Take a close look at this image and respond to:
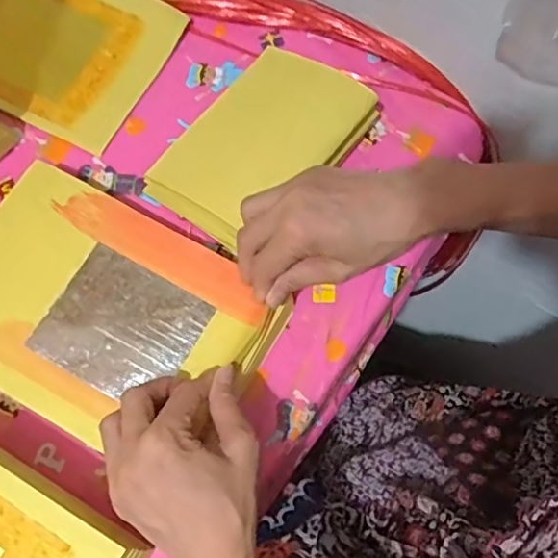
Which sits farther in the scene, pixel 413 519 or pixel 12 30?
pixel 12 30

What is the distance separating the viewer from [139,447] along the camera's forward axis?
0.328 meters

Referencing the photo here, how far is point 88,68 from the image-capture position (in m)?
0.523

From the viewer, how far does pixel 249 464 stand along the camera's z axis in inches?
13.29

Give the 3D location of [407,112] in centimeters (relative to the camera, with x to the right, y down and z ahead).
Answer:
(11.5, -14.9, 51.4)

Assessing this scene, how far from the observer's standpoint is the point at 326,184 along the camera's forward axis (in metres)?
0.363

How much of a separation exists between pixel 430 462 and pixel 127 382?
277mm

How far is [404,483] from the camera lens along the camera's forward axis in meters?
0.508

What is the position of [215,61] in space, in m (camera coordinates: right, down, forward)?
(-0.060, -0.203, 0.537)

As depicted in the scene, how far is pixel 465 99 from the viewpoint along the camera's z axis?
0.533 metres

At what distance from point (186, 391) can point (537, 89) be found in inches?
14.59

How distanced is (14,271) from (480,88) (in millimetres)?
421

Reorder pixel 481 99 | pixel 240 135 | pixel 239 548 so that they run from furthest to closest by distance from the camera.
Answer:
pixel 481 99, pixel 240 135, pixel 239 548

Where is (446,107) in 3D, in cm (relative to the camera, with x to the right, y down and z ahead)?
(15.0, -15.3, 51.4)

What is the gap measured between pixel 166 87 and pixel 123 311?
8.64 inches

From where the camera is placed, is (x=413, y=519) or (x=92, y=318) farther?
(x=413, y=519)

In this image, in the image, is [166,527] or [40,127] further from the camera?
[40,127]

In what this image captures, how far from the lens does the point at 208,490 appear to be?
322 millimetres

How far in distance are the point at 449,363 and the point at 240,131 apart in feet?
2.604

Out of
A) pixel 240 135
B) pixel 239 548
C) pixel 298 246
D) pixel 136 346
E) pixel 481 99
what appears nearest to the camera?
pixel 239 548

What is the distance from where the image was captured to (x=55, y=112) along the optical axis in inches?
19.91

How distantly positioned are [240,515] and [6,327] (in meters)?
0.221

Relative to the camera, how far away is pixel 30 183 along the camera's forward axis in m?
0.453
